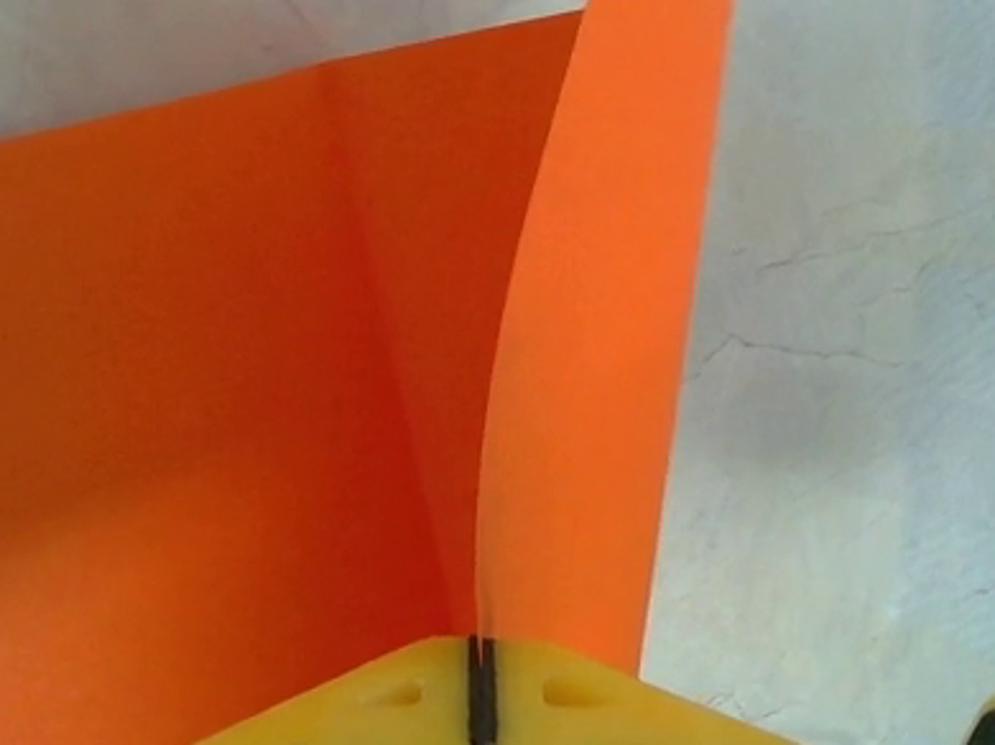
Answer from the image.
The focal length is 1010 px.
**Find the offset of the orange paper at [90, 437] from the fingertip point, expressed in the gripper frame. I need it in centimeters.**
4.4 left, 1.0 up, 2.7 forward

